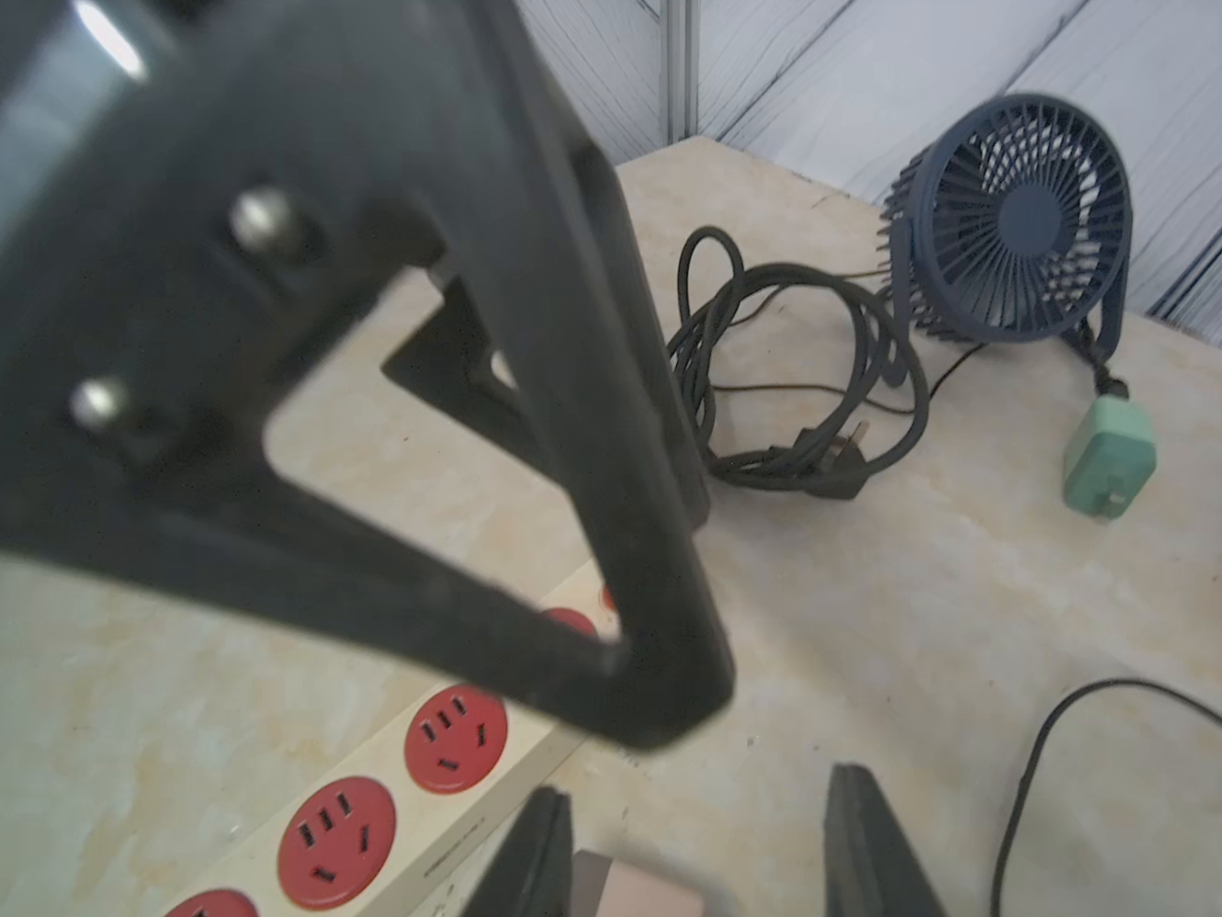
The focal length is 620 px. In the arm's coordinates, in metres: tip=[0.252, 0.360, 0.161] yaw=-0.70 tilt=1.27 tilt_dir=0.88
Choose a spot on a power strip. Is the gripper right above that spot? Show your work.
Power strip: at (308, 857)
Spot straight below the gripper: (691, 803)
Error right in the image ≈ -0.120 m
Error up in the image ≈ 0.023 m (measured in the arm's xy plane; from this camera angle, the point appears below the landing spot)
Image right, in the arm's axes = (cos(yaw), sin(yaw)) = (cos(-0.70), sin(-0.70)) = (0.765, -0.644)
Image up, in the arm's axes = (-sin(yaw), cos(yaw)) = (0.644, 0.765)
Move = error right × image right + error up × image up = -0.120 × (0.765, -0.644) + 0.023 × (0.644, 0.765) = (-0.077, 0.095) m
Goal = tip + move = (0.252, 0.360) + (-0.077, 0.095) = (0.175, 0.455) m
Length of the move = √((-0.077)² + 0.095²) = 0.122 m
Lined up (within 0.02 m)? 0.122 ≥ 0.02, so no
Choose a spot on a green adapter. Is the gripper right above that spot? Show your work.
Green adapter: at (1110, 456)
Spot straight below the gripper: (691, 803)
Error right in the image ≈ 0.203 m
Error up in the image ≈ 0.175 m
Image right, in the arm's axes = (cos(yaw), sin(yaw)) = (cos(-0.70), sin(-0.70)) = (0.765, -0.644)
Image up, in the arm's axes = (-sin(yaw), cos(yaw)) = (0.644, 0.765)
Move = error right × image right + error up × image up = 0.203 × (0.765, -0.644) + 0.175 × (0.644, 0.765) = (0.268, 0.003) m
Goal = tip + move = (0.252, 0.360) + (0.268, 0.003) = (0.520, 0.363) m
Length of the move = √(0.268² + 0.003²) = 0.268 m
Lined up (within 0.02 m)? 0.268 ≥ 0.02, so no
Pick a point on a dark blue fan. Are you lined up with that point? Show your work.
Dark blue fan: at (1006, 218)
Spot straight below the gripper: (691, 803)
Error right in the image ≈ 0.184 m
Error up in the image ≈ 0.296 m
Image right, in the arm's axes = (cos(yaw), sin(yaw)) = (cos(-0.70), sin(-0.70)) = (0.765, -0.644)
Image up, in the arm's axes = (-sin(yaw), cos(yaw)) = (0.644, 0.765)
Move = error right × image right + error up × image up = 0.184 × (0.765, -0.644) + 0.296 × (0.644, 0.765) = (0.331, 0.108) m
Goal = tip + move = (0.252, 0.360) + (0.331, 0.108) = (0.583, 0.468) m
Length of the move = √(0.331² + 0.108²) = 0.348 m
Lined up (within 0.02 m)? 0.348 ≥ 0.02, so no
